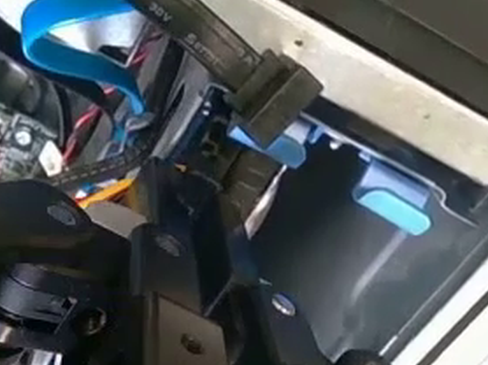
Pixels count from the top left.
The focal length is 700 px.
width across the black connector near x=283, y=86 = 13 millimetres.
